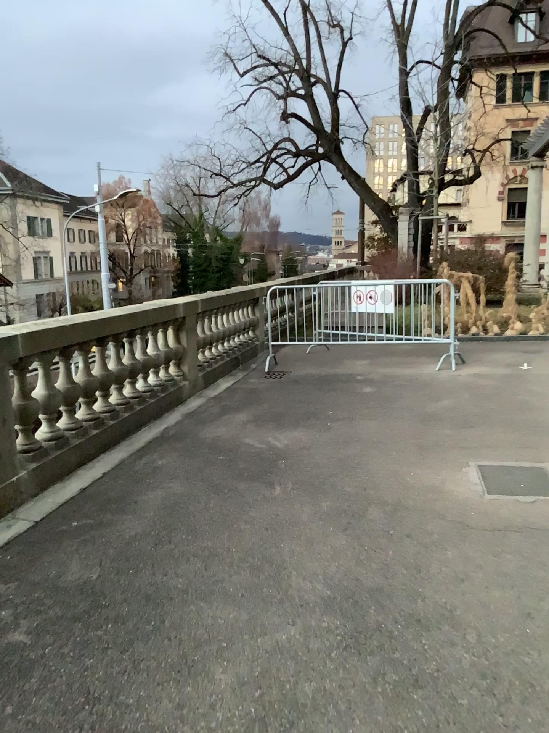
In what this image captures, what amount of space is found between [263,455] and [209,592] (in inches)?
76.2

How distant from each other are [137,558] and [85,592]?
348mm

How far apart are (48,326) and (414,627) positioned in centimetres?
306

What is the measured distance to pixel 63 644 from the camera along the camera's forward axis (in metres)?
2.38

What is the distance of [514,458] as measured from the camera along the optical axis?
4.22 m

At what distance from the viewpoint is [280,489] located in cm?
389

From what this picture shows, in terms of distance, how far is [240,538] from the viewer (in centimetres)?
322

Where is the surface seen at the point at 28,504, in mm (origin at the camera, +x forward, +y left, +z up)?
(3764, 1517, -901)

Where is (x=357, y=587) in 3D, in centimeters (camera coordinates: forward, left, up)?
(269, -37, -101)

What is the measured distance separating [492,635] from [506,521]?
1073mm

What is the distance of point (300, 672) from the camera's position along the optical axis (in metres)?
2.16

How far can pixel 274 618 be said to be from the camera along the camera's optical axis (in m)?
2.48

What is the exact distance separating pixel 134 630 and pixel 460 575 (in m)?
1.44

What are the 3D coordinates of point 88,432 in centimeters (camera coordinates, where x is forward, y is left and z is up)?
(472, 143, -57)

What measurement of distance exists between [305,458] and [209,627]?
2123 mm

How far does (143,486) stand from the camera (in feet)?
13.2

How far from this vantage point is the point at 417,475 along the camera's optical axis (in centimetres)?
400

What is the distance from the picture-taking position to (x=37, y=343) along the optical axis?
3.98 metres
